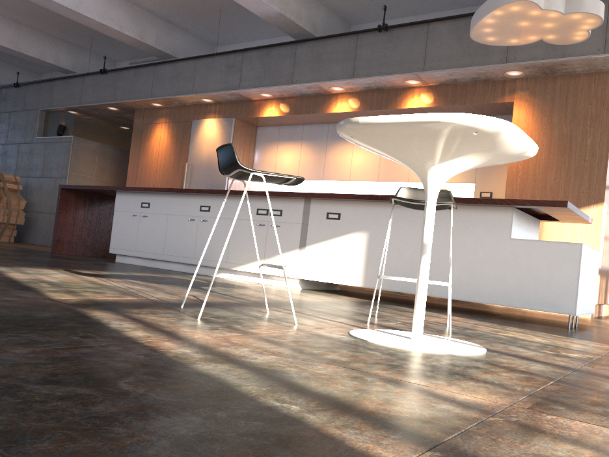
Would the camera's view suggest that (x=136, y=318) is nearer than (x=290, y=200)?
Yes

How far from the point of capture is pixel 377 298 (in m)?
5.64

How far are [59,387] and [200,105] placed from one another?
9105 millimetres

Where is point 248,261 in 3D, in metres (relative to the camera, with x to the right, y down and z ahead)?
(-0.59, 0.35, 6.17)

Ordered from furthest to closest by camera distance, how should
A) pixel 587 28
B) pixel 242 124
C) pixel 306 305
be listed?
pixel 242 124 → pixel 587 28 → pixel 306 305

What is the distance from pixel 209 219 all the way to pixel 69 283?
9.58 ft

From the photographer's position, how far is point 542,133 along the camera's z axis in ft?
21.5

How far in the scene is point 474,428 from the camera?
123 cm

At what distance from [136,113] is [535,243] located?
840cm

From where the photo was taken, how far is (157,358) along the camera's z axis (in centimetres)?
164

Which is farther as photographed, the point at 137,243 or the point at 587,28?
the point at 137,243

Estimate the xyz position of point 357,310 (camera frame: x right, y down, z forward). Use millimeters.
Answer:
(366, 567, 3947)

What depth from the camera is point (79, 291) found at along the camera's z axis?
10.7 feet

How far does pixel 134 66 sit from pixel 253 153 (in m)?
2.60

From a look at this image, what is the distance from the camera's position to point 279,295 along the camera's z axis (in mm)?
4660

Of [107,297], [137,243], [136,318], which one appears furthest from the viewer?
[137,243]

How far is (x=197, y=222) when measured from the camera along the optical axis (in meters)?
6.67

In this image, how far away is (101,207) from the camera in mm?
8654

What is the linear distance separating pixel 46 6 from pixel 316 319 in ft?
24.3

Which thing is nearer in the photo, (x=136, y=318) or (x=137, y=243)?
(x=136, y=318)

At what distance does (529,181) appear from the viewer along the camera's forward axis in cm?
659

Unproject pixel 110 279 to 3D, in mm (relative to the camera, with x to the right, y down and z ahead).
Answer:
(-1469, 388, 4414)

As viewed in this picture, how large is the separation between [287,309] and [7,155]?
36.3 feet
